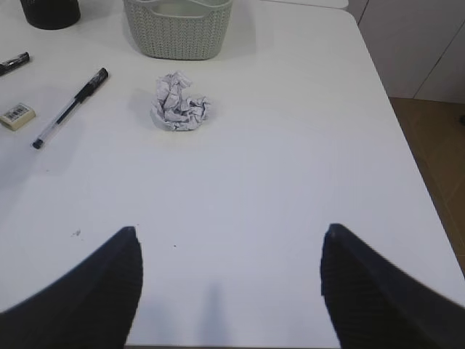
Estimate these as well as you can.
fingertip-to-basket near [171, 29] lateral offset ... 0.071 meters to the left.
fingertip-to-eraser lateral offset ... 0.237 meters to the left.
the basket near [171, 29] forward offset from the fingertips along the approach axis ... 0.412 meters.
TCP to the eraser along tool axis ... 0.311 meters.
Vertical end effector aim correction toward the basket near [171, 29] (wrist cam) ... Up.
